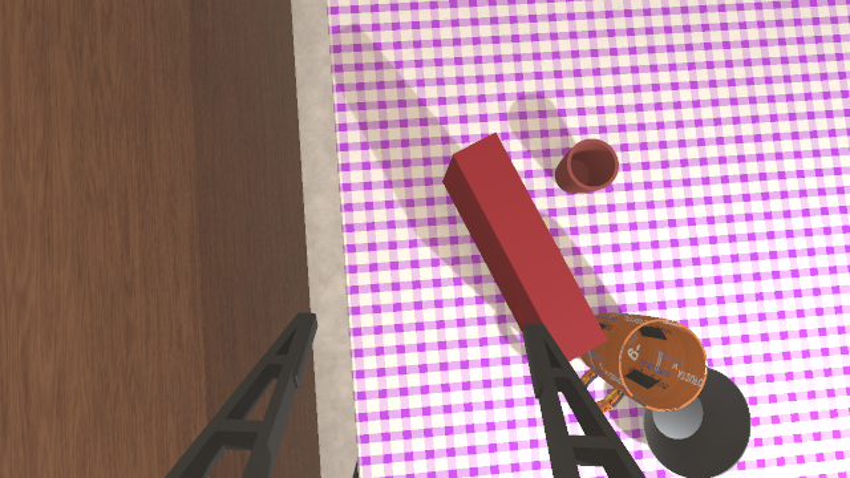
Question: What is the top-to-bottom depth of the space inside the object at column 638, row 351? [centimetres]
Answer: 9 cm

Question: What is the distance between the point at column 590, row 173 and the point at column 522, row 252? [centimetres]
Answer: 17 cm

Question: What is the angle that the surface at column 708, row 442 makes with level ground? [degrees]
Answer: 48°

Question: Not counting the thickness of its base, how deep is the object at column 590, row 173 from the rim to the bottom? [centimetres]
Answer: 5 cm

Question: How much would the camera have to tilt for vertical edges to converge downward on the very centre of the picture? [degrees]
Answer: 4°

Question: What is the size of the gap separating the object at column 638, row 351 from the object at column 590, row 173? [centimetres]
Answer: 12 cm

